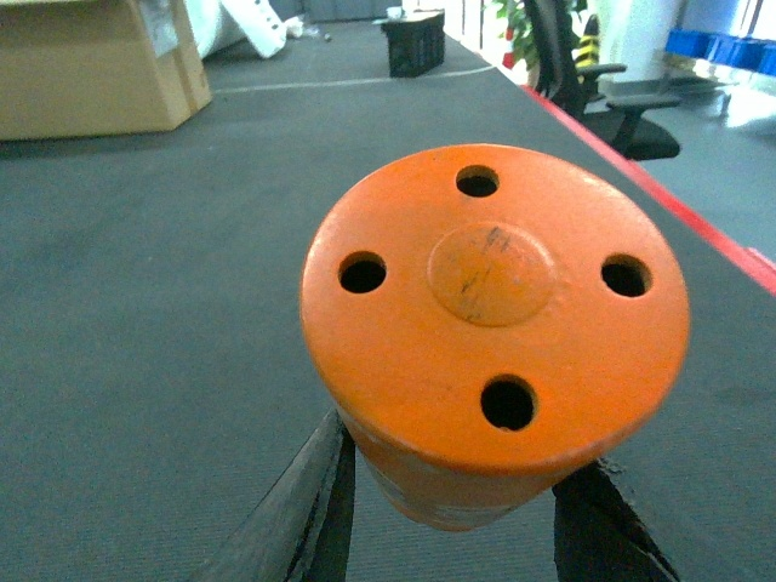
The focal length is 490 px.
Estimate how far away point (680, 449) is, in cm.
31.0
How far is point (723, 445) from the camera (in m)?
0.310
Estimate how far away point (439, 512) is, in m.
0.093
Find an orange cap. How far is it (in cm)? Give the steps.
Position in the image: (497, 314)
Opposite edges: (336, 401), (652, 222)
Size in pixels = √((652 − 336)² + (401 − 222)²) = 363 px
Physical size ≈ 5.0 cm
Distance from the camera = focal length × physical size ÷ size in pixels = 490 × 5.0 ÷ 363 = 6.7 cm
